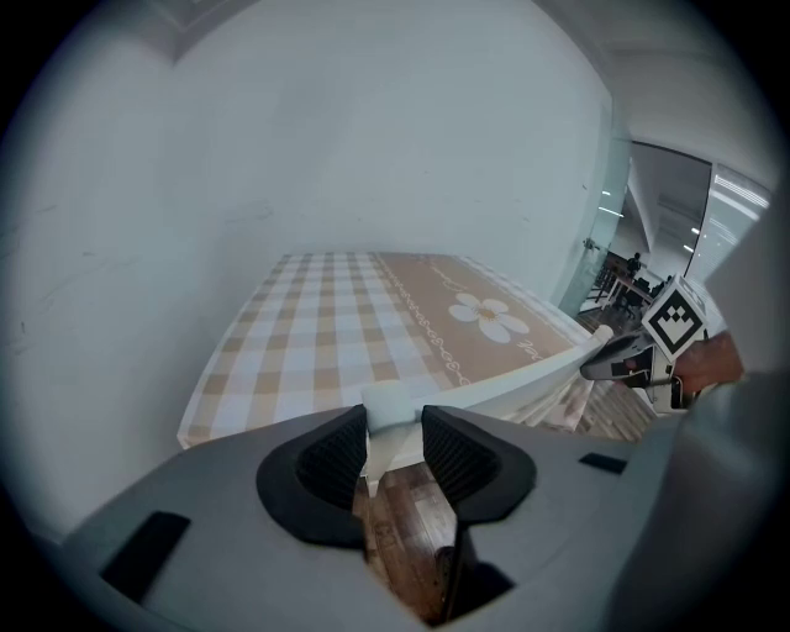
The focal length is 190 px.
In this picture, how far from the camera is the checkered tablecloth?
27.8 cm

